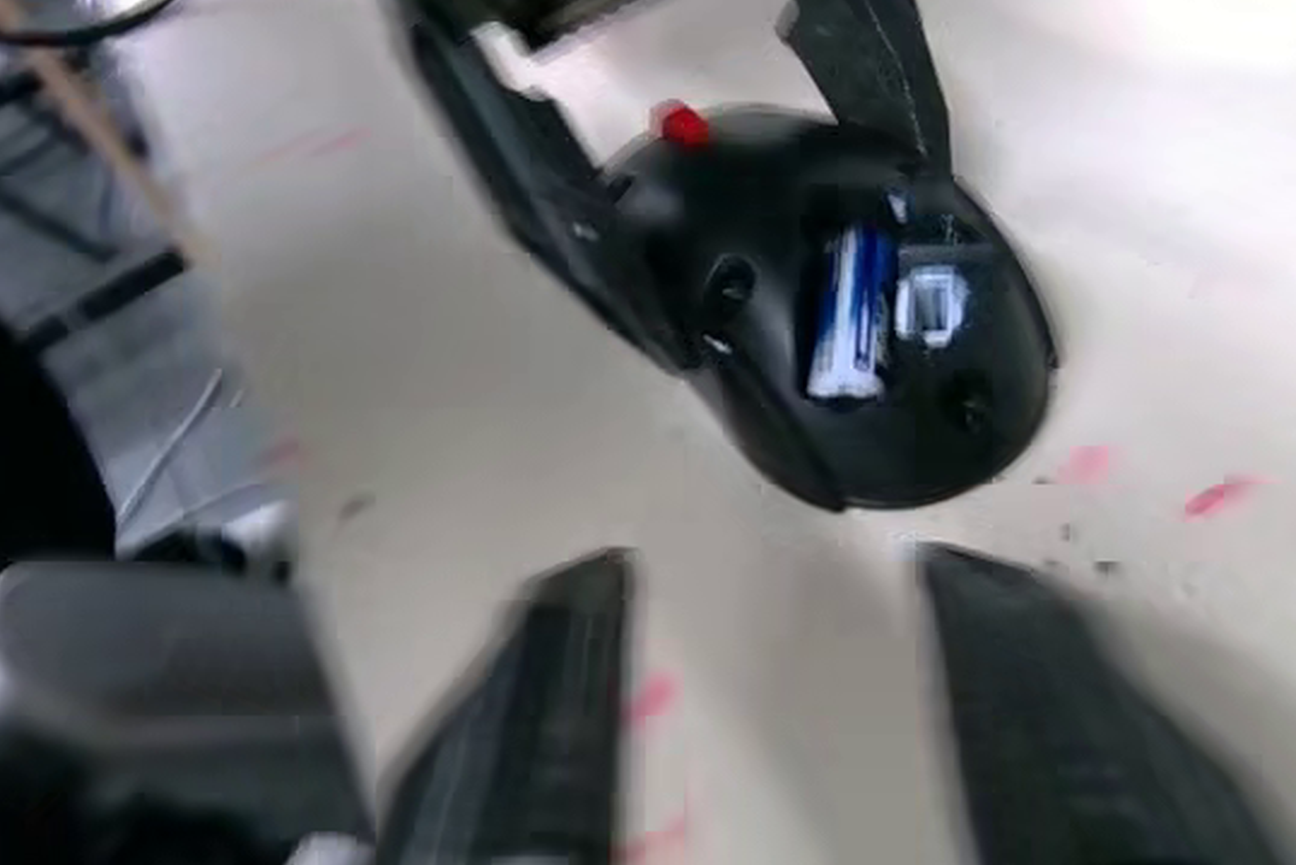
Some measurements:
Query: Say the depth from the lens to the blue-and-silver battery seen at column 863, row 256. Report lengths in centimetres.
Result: Its depth is about 15.8 centimetres.
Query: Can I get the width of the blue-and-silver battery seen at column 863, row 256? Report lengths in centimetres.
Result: Around 1.1 centimetres across.
